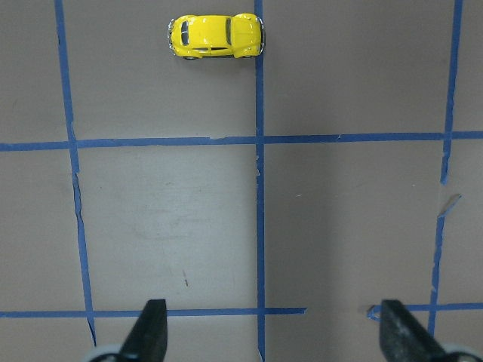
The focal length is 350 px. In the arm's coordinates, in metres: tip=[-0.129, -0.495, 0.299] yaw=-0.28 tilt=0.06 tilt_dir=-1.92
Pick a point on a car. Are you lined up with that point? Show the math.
Car: at (216, 36)
Spot straight below the gripper: (254, 187)
Gap right in the picture: about -0.044 m
Gap up in the picture: about 0.182 m
Picture right, in the arm's axes = (cos(yaw), sin(yaw)) = (cos(-0.28), sin(-0.28)) = (0.961, -0.276)
Picture up, in the arm's axes = (-sin(yaw), cos(yaw)) = (0.276, 0.961)
Move = gap right * picture right + gap up * picture up = -0.044 * (0.961, -0.276) + 0.182 * (0.276, 0.961) = (0.008, 0.187) m
Target = tip + move = (-0.129, -0.495) + (0.008, 0.187) = (-0.121, -0.308) m
Length of the move = sqrt(0.008^2 + 0.187^2) = 0.187 m
Lined up (within 0.02 m)? 0.187 >= 0.02, so no
